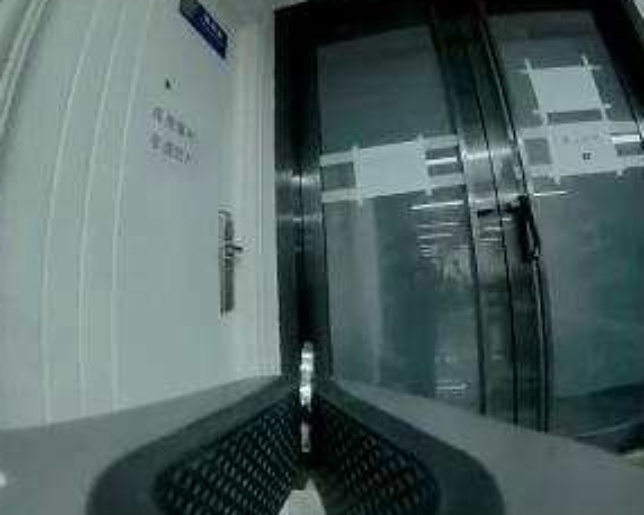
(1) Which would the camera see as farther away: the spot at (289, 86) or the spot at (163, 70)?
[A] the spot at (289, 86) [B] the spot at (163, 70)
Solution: A
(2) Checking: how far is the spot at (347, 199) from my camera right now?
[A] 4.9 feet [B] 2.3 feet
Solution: A
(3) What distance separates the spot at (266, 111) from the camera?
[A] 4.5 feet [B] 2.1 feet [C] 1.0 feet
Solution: A
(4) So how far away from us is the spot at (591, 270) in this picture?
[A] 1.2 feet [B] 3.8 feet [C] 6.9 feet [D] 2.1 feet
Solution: B
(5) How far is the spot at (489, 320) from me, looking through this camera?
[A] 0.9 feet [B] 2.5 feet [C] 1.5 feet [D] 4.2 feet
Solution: D
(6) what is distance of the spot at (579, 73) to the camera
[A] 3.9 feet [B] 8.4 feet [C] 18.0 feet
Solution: A
